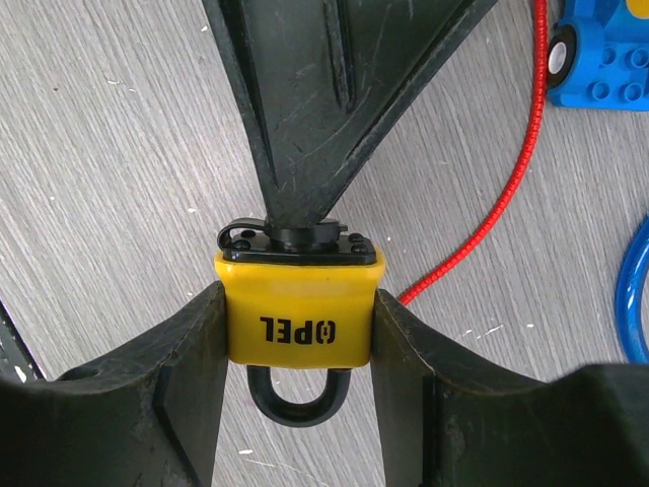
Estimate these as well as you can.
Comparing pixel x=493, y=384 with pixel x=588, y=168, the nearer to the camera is pixel x=493, y=384.
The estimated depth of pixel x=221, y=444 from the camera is 278 millimeters.
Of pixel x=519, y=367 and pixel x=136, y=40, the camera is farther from pixel x=519, y=367.
